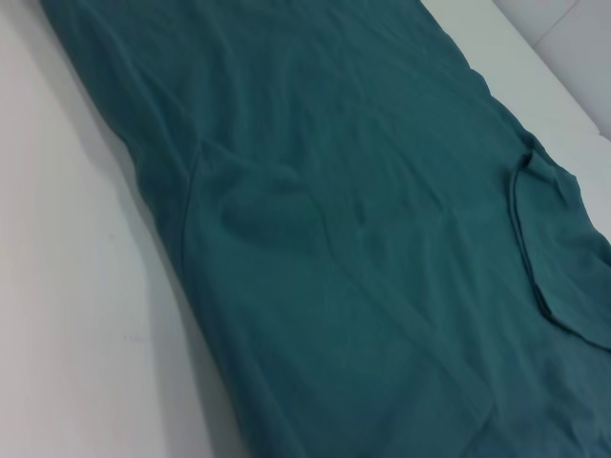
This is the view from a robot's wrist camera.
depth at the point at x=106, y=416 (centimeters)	20.0
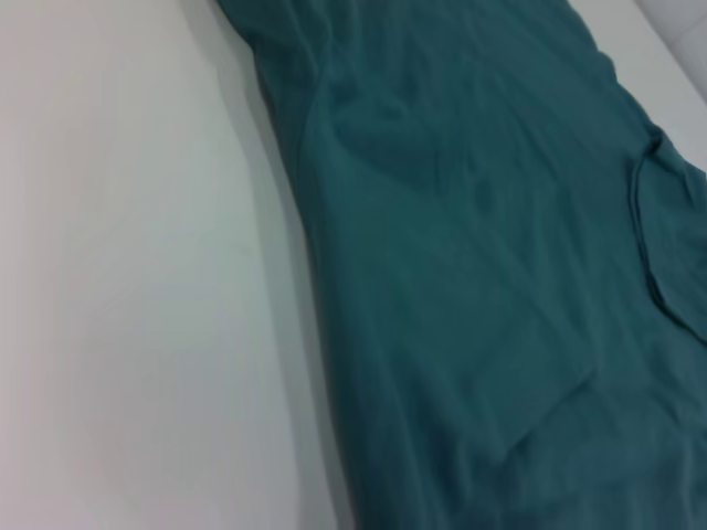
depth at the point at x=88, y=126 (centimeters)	22.9
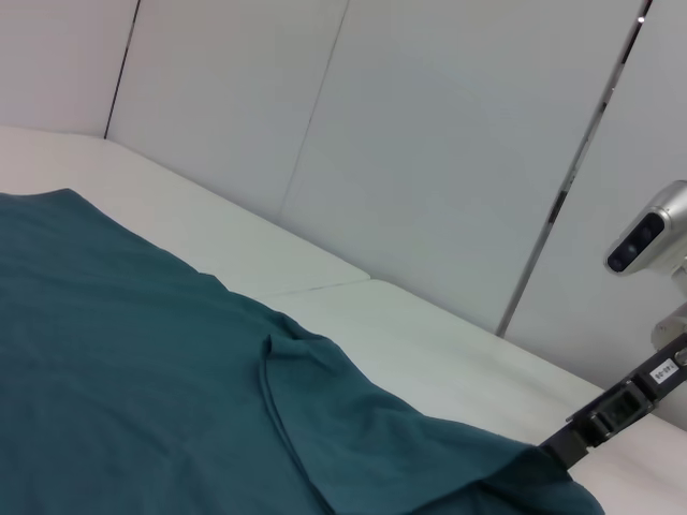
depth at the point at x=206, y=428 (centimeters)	41.4
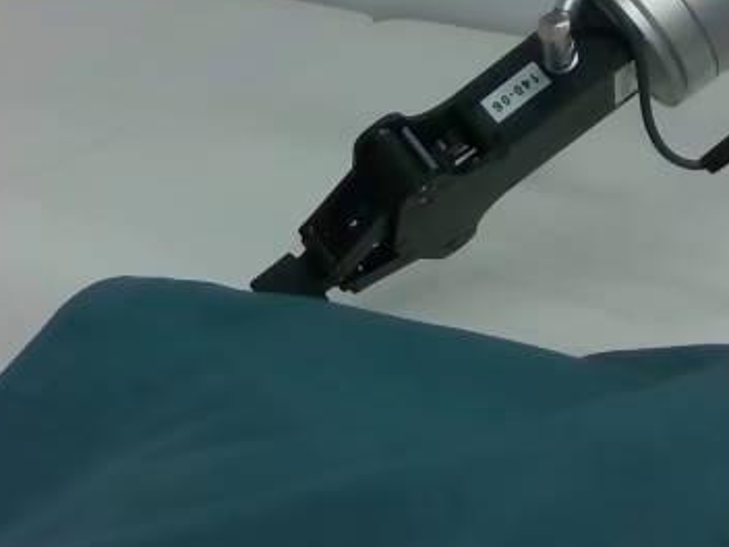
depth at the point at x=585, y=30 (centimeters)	41.6
